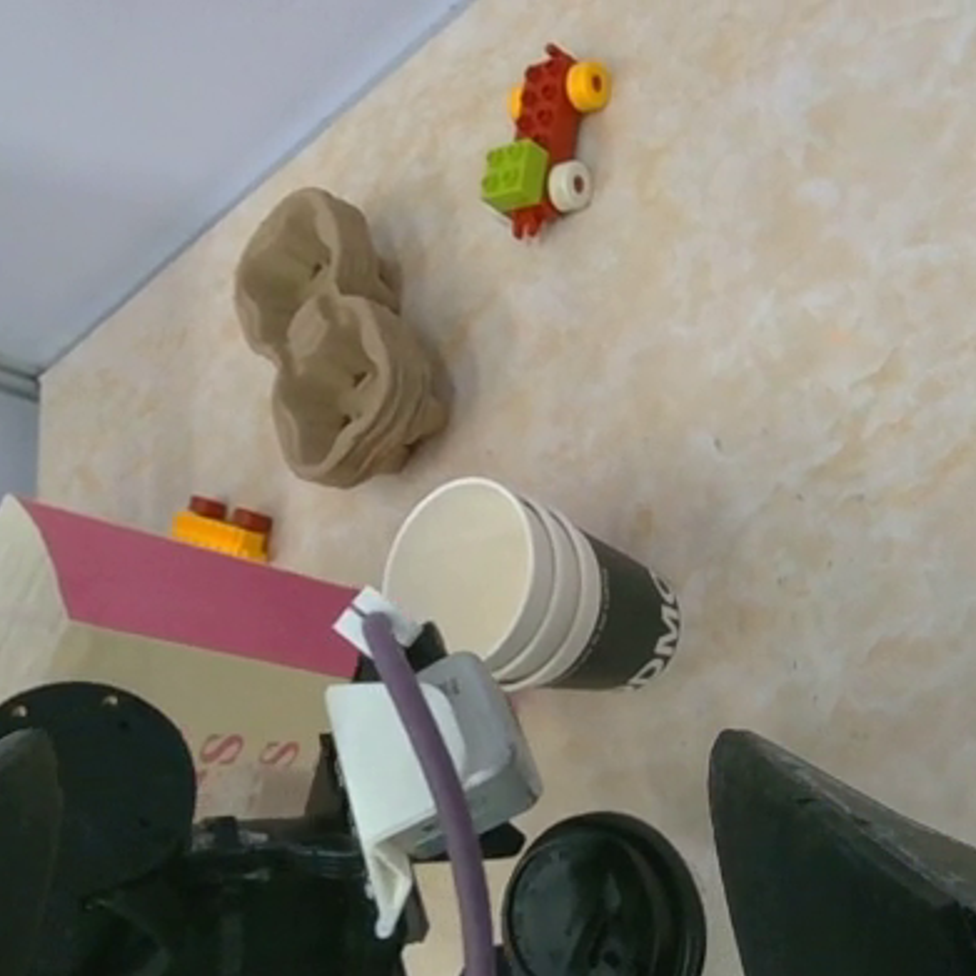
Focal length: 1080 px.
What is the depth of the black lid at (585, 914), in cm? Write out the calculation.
Physical size ≈ 8.4 cm
Edge pixels: (512, 878), (700, 972)
Apparent size = √((700 − 512)² + (972 − 878)²) = 210 px
Depth = focal length × physical size ÷ apparent size = 1080 × 8.4 ÷ 210 = 43.2 cm
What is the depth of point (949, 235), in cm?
49.0
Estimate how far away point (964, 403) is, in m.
0.47
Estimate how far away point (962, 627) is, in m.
0.46
